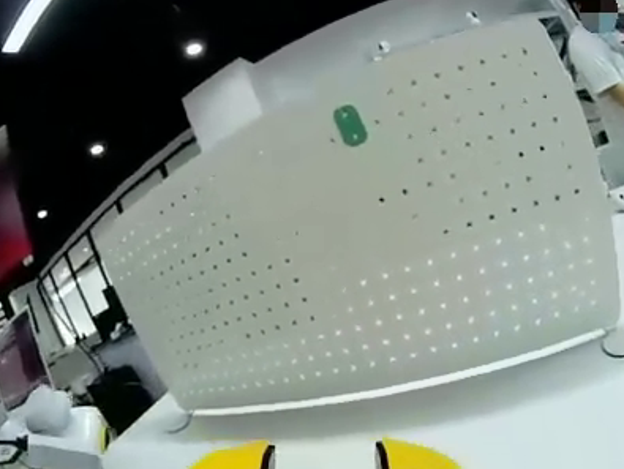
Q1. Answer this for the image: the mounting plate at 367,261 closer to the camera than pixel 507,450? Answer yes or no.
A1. No.

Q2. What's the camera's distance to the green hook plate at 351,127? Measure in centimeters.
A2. 33.3 centimeters.

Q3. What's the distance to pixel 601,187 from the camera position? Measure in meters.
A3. 0.251 meters.

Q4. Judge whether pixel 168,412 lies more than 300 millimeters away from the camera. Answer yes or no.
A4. Yes.

